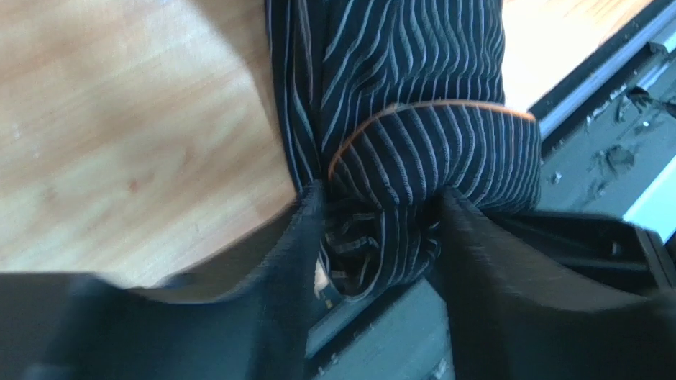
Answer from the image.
Forward gap along the gripper's axis between gripper tips and the underwear at x=403, y=32 (inches)? No need to be exact.
1 in

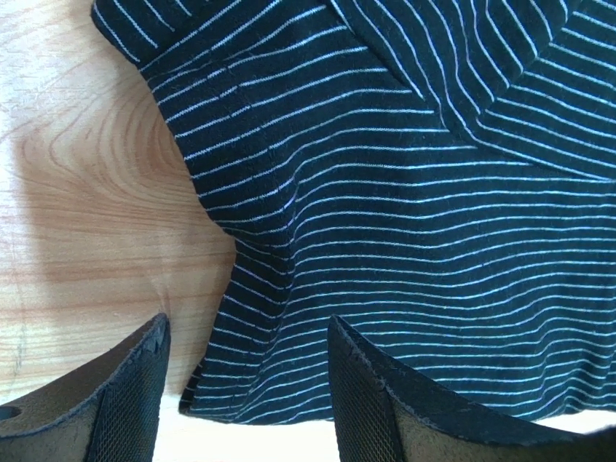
Forward gap along the gripper's axis between gripper tips and the underwear at x=456, y=164 (inches)? No need to be exact.
2 in

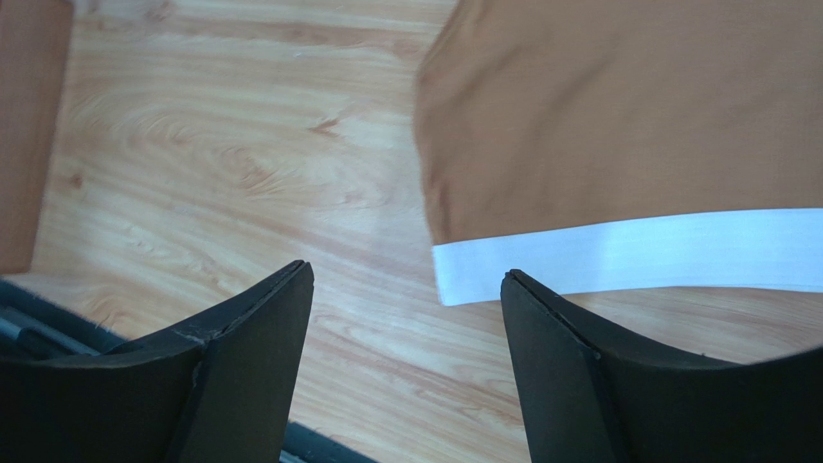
Forward gap along the gripper's axis between gripper tips and the plain brown fabric briefs at x=627, y=106 (inches)? No need to be exact.
4 in

